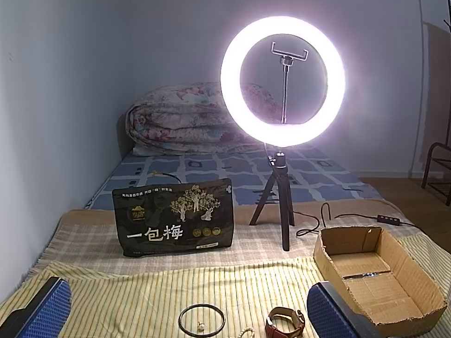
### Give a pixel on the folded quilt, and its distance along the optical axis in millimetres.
column 181, row 121, 1287 millimetres

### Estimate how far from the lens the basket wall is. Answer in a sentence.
I don't see any basket wall in this image.

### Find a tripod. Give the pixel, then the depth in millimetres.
column 284, row 195, 590 millimetres

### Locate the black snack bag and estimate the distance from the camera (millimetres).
column 173, row 218, 572 millimetres

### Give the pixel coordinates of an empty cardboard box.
column 414, row 310

